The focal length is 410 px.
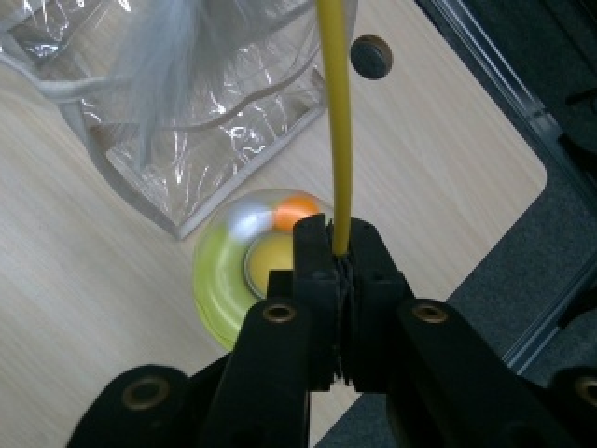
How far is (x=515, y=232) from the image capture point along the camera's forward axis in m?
1.159

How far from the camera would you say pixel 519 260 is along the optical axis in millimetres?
1159

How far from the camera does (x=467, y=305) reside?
111.9cm

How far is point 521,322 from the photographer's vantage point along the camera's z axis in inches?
45.48

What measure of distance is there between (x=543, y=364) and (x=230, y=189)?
118.8 cm

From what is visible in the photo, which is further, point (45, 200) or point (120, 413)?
point (45, 200)

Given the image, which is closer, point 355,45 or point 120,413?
point 120,413

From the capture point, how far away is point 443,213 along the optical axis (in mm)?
442

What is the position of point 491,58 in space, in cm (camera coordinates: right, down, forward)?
(55.6, -47.6, 116.4)

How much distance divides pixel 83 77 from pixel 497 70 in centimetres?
115.2

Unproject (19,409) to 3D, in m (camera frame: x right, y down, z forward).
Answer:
(-0.243, 0.162, 0.349)

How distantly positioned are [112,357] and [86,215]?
0.430 ft

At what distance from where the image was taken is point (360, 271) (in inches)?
3.29

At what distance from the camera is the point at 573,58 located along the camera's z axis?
4.025 ft

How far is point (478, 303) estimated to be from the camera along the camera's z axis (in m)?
1.126

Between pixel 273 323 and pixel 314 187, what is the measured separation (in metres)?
0.346

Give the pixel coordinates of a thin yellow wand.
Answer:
(334, 112)

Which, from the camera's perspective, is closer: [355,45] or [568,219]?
[355,45]

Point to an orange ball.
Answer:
(303, 210)
